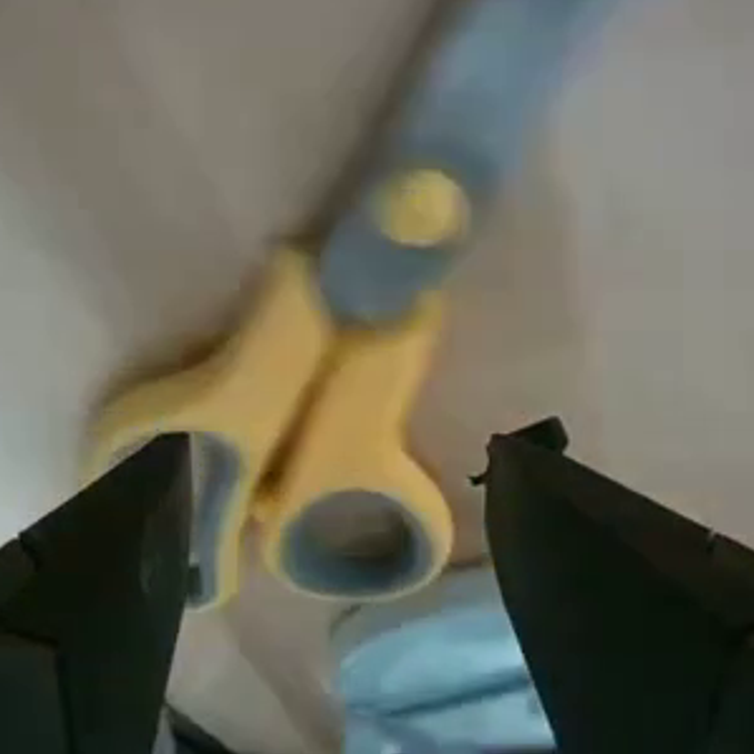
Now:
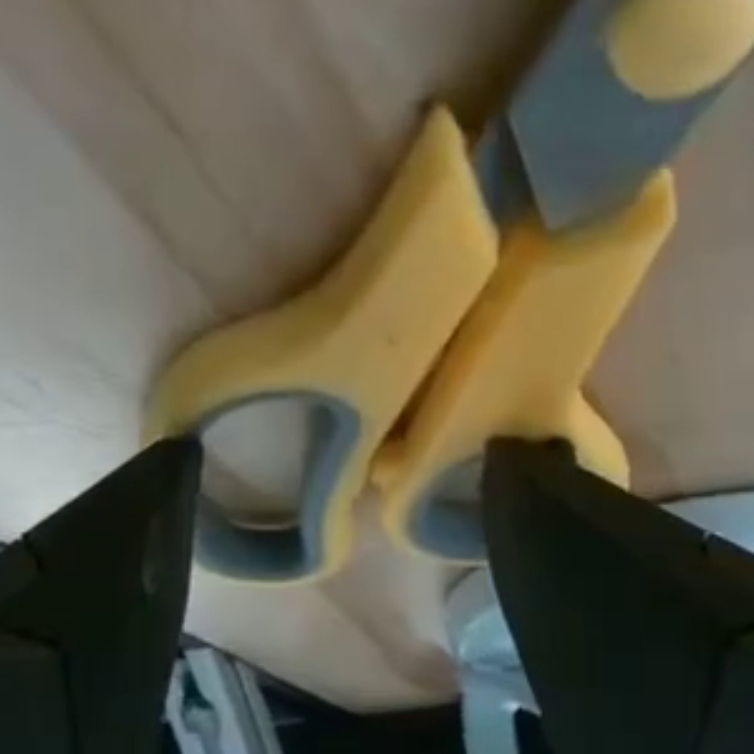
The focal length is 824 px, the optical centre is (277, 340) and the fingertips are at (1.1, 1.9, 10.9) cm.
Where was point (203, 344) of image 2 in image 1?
[132, 391]
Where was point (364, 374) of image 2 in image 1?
[242, 424]
